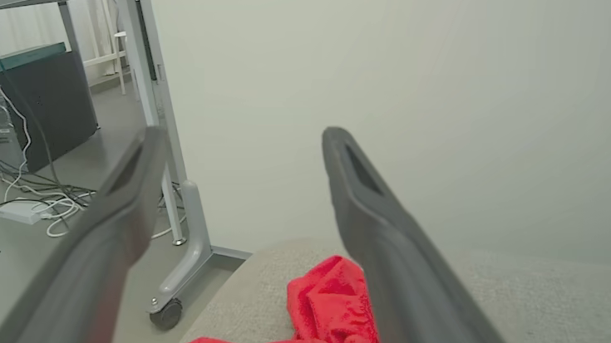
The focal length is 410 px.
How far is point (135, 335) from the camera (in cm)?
84.5
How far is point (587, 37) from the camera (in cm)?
50.5
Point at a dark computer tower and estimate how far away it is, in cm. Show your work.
Position in the image: (45, 82)
Edge pixels: (17, 54), (45, 165)
Apparent span = √((45 - 17)² + (165 - 54)²) = 114 px
True span ≈ 50.0 cm
Distance = focal length × true span / apparent span = 410 × 50.0 / 114 = 179.8 cm
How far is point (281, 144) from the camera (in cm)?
76.9
